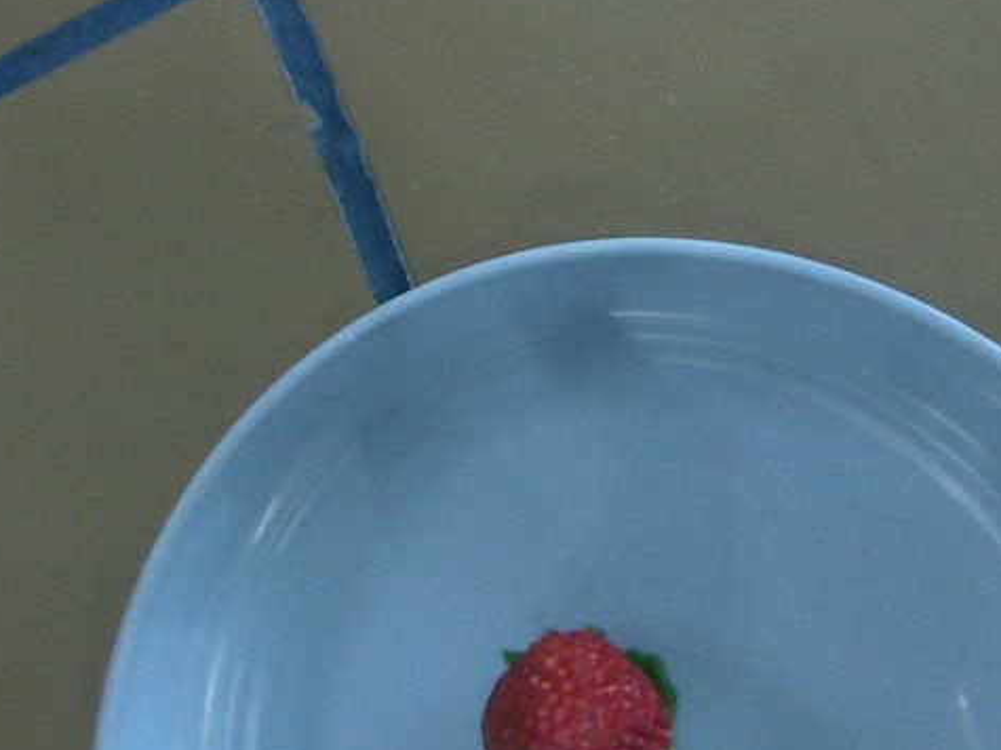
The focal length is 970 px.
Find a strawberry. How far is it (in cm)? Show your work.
Position in the image: (576, 700)
Opposite edges: (489, 695), (673, 695)
Apparent size = 673 − 489 = 184 px
True size ≈ 3.6 cm
Distance from the camera = focal length × true size / apparent size = 970 × 3.6 / 184 = 19.0 cm
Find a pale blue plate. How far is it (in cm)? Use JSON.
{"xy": [740, 458], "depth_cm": 19.3}
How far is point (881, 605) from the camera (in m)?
0.185
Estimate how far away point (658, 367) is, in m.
0.196
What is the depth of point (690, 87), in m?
0.211
